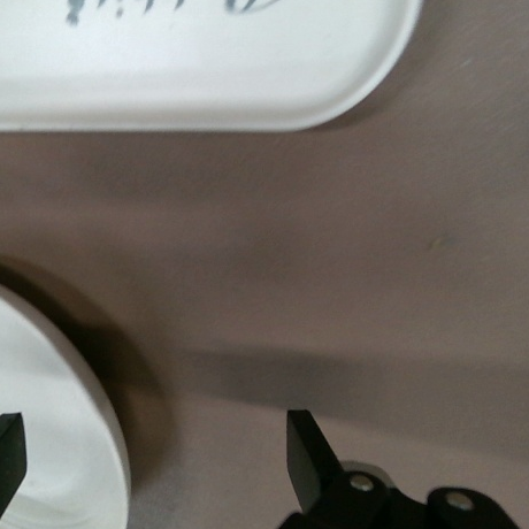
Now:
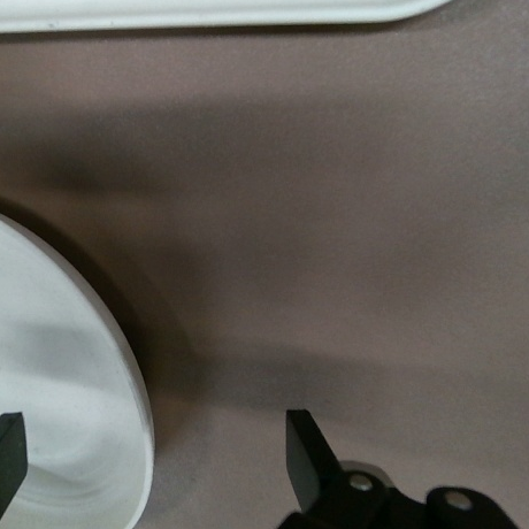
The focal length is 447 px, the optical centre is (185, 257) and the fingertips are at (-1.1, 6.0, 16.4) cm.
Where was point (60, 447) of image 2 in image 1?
[52, 481]
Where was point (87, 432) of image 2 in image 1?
[73, 469]
